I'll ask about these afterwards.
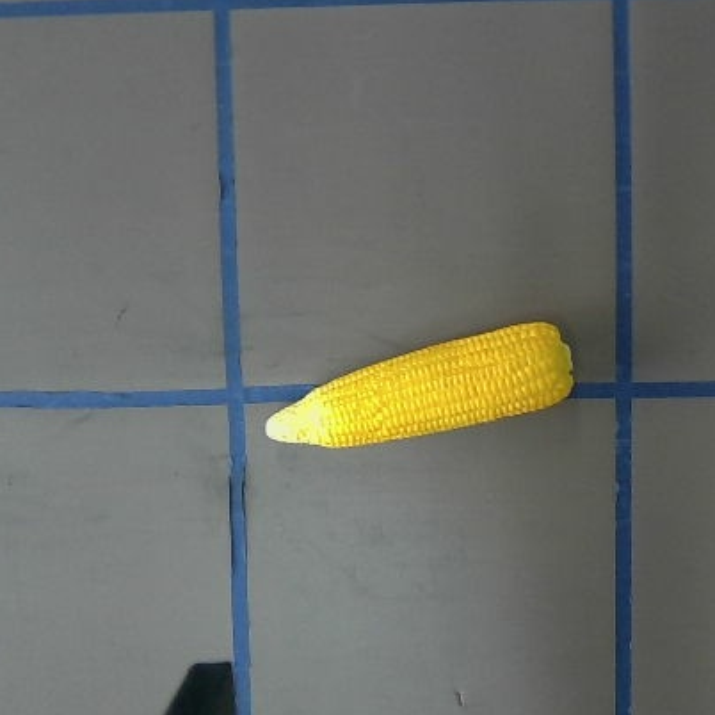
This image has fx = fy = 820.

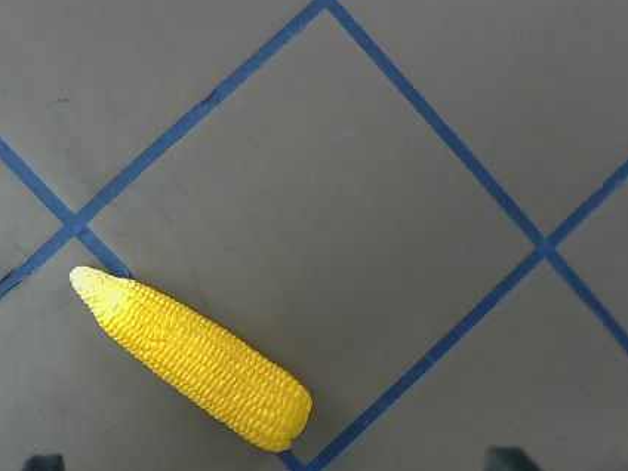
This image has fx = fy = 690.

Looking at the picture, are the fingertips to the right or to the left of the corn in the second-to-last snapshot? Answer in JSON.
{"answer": "left"}
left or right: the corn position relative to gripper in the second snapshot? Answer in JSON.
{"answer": "left"}
